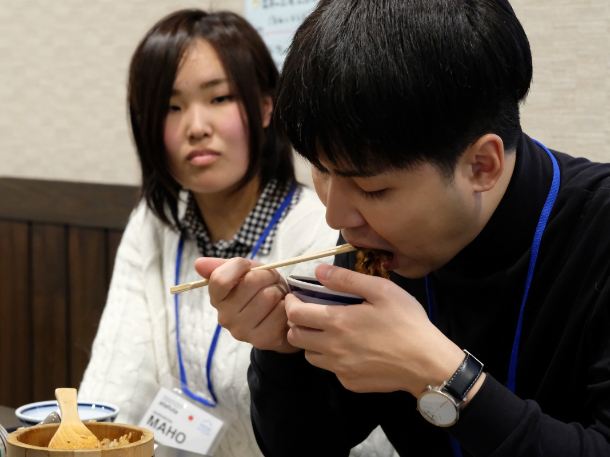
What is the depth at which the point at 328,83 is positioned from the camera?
36.4 inches

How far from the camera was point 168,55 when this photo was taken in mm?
2031

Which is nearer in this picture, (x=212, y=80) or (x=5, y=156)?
(x=212, y=80)

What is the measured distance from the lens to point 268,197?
2.11 meters

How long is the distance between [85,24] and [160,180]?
147 cm

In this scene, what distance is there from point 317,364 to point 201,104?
3.83 feet

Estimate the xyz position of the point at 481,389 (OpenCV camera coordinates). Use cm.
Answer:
(22, 20, 90)

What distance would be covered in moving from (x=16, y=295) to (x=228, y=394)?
6.14ft

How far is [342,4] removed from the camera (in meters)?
0.97

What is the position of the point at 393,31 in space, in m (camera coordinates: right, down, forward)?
(0.11, -0.24, 0.91)

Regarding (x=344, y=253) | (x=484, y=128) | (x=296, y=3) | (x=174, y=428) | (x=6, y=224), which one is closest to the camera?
(x=484, y=128)

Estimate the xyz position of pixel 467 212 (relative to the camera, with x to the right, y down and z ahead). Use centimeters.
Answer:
(23, -2, 102)

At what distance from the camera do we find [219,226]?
2.17 m

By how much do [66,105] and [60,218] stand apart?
52 centimetres

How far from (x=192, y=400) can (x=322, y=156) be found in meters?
1.20

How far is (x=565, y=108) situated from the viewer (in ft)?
6.84

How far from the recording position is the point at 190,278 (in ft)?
6.96

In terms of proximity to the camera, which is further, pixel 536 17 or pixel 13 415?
pixel 536 17

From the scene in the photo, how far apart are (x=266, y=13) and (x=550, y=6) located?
1.11 metres

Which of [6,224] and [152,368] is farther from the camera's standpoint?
[6,224]

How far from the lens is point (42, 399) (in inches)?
134

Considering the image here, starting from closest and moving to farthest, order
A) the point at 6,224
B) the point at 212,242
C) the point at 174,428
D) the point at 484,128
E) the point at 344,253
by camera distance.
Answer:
the point at 484,128, the point at 344,253, the point at 174,428, the point at 212,242, the point at 6,224

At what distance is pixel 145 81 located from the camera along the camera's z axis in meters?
2.06
